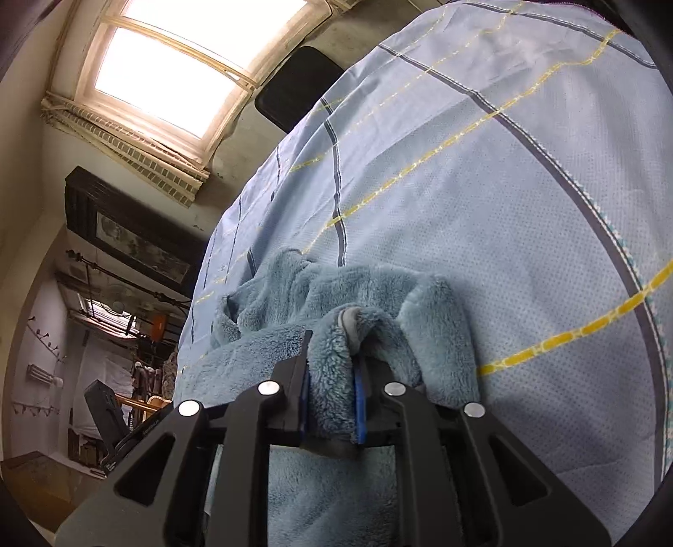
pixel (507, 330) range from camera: 9.2 cm
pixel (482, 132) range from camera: 13.7 cm
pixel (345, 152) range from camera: 27.9 cm
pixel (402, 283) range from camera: 13.5 cm
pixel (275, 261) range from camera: 22.6 cm
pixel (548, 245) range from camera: 8.7 cm
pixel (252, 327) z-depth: 22.9 cm
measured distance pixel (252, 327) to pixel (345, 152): 21.7 cm
